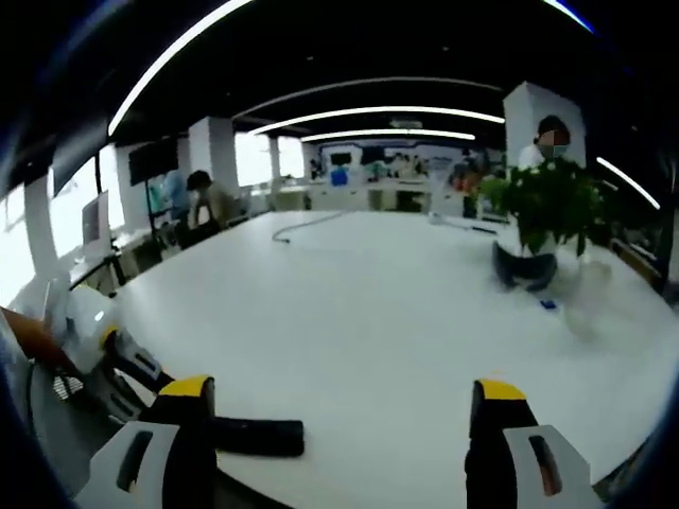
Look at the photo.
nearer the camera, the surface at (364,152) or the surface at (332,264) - the surface at (332,264)
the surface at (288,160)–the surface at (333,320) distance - 18.4ft
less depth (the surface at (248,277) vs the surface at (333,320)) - the surface at (333,320)
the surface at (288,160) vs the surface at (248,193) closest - the surface at (248,193)
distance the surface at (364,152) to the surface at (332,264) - 16.9ft
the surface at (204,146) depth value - 9.6ft
